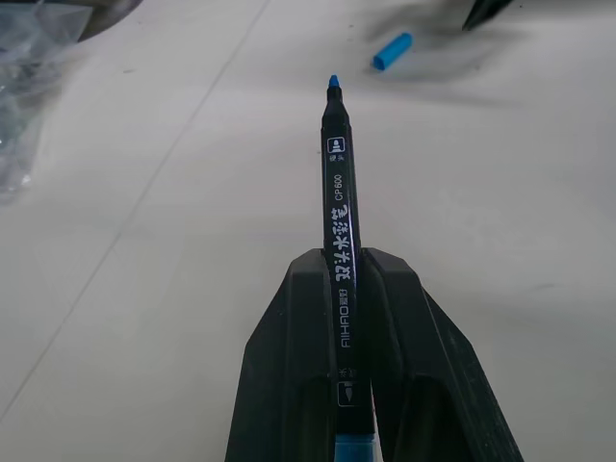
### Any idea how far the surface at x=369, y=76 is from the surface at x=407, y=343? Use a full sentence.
Measured in 3D, the distance from the surface at x=369, y=76 to the surface at x=407, y=343 is 23.7 centimeters.

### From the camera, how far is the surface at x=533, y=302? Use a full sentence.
The surface at x=533, y=302 is at a depth of 15.9 centimeters.

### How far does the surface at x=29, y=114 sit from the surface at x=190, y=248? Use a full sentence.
Measured in 3D, the distance from the surface at x=190, y=248 to the surface at x=29, y=114 is 25.5 centimeters.

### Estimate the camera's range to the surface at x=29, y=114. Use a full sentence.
The z-distance from the camera to the surface at x=29, y=114 is 34.8 centimeters.

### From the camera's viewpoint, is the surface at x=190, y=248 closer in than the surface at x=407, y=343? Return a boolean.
False

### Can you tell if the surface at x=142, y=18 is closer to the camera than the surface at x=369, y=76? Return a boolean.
False

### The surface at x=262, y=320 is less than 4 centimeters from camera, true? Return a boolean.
False

